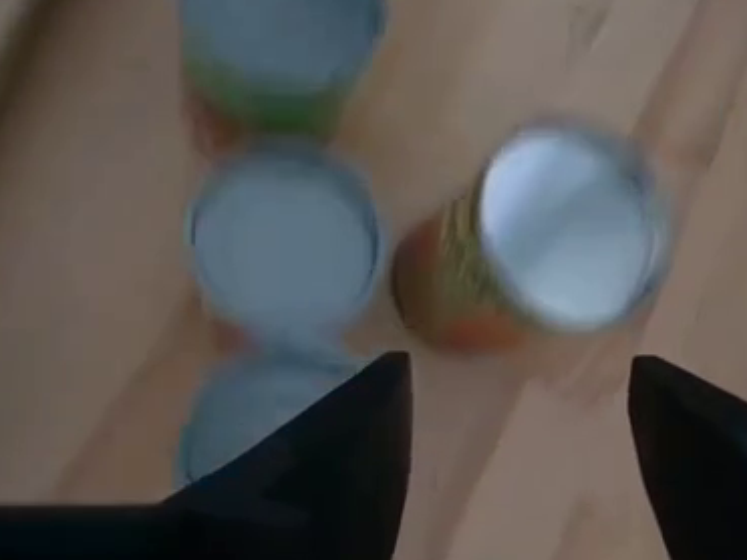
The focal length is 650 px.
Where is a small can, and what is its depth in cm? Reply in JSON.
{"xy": [282, 220], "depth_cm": 21.6}
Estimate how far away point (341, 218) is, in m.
0.22
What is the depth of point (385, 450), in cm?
8.2
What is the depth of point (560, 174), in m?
0.21
